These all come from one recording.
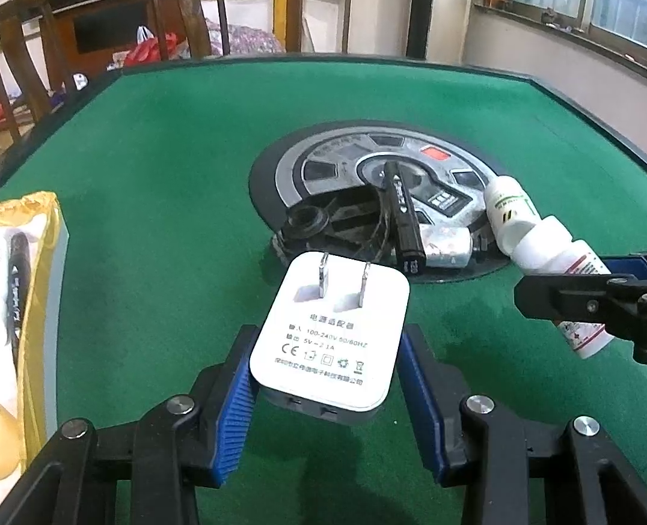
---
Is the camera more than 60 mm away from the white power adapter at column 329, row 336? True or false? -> true
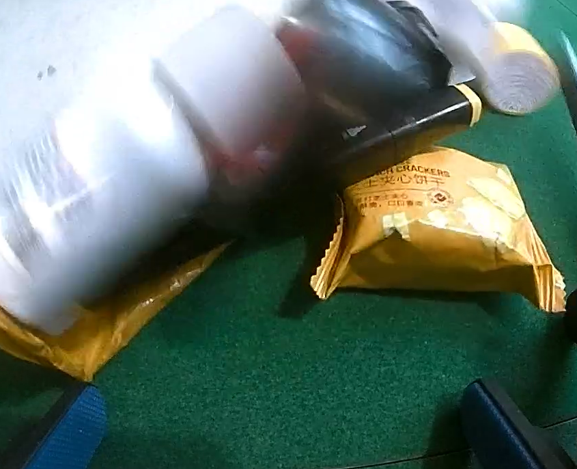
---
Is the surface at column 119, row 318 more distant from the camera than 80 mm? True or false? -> true
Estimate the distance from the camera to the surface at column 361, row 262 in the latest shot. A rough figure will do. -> 123 mm
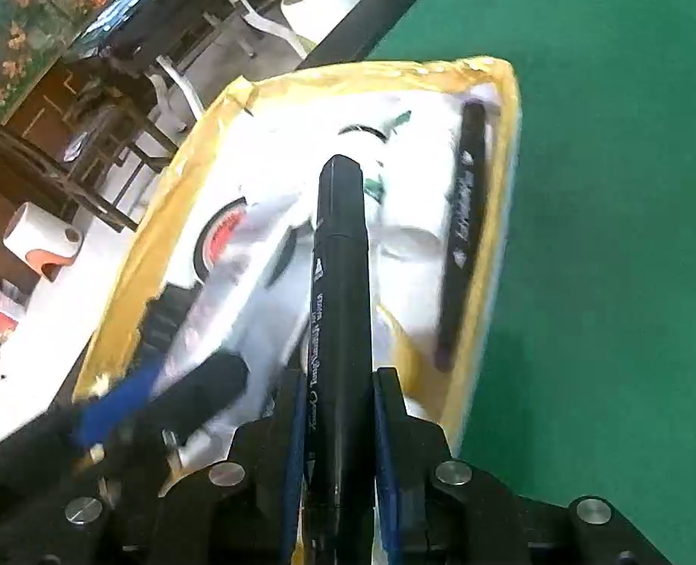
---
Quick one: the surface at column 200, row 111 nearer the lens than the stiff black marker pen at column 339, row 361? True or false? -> false
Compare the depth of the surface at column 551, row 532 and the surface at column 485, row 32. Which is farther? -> the surface at column 485, row 32
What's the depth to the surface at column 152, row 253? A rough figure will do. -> 233 mm
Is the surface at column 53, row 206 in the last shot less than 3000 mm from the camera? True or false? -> true
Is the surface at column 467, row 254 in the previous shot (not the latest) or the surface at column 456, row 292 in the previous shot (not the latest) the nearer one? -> the surface at column 467, row 254 in the previous shot (not the latest)
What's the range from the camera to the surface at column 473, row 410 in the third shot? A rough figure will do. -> 163 mm
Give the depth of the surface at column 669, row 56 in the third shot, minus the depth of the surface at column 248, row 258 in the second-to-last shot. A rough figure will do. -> 35 mm
